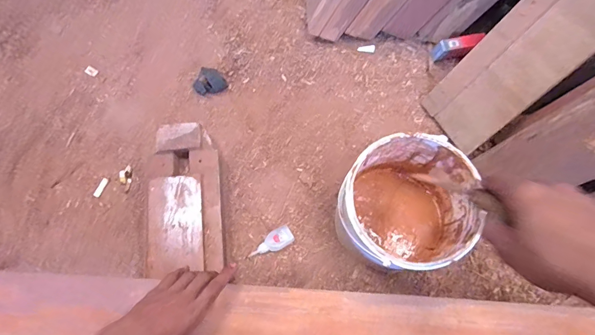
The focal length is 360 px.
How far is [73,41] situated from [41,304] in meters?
0.580

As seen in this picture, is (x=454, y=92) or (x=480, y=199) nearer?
(x=480, y=199)

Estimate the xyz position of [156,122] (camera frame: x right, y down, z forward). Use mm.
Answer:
(-286, -90, 726)

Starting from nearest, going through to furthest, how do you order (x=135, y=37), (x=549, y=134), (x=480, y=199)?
1. (x=480, y=199)
2. (x=549, y=134)
3. (x=135, y=37)

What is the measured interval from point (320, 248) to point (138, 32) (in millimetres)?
614

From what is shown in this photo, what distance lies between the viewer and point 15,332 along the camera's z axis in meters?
0.466

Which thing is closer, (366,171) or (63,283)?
(63,283)

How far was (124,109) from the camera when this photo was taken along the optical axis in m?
0.732

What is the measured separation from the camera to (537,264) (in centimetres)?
25.0

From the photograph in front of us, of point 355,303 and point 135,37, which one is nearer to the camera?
point 355,303

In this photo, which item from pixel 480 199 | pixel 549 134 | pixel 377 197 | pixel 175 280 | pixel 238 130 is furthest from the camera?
pixel 238 130

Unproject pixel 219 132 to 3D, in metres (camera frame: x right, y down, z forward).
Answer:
(-0.155, -0.069, 0.712)

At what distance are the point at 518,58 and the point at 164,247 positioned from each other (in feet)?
2.151

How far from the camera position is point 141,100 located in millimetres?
744

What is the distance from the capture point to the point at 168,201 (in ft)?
2.002

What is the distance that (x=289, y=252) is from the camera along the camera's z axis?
0.620 m

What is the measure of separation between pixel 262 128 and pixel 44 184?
42.1cm

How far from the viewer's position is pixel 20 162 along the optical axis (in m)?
0.686

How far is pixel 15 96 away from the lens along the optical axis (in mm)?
738

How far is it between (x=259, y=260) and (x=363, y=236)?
229 mm

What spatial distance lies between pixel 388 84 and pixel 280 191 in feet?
1.026

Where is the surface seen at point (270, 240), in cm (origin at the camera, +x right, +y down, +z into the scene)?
(-4.7, 12.7, 61.8)

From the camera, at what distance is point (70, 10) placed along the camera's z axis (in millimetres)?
817
